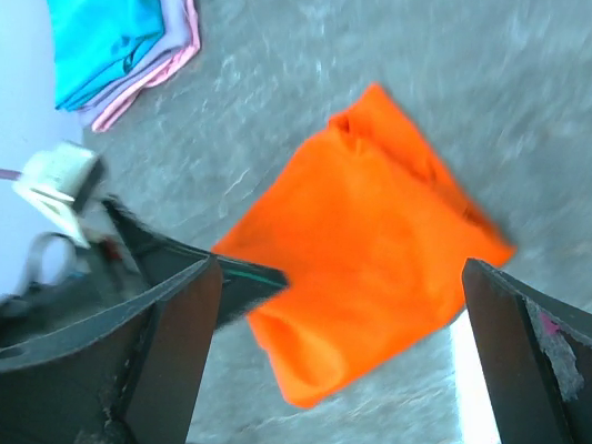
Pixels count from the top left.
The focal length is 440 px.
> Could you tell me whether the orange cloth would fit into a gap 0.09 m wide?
No.
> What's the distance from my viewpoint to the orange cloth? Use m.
0.357
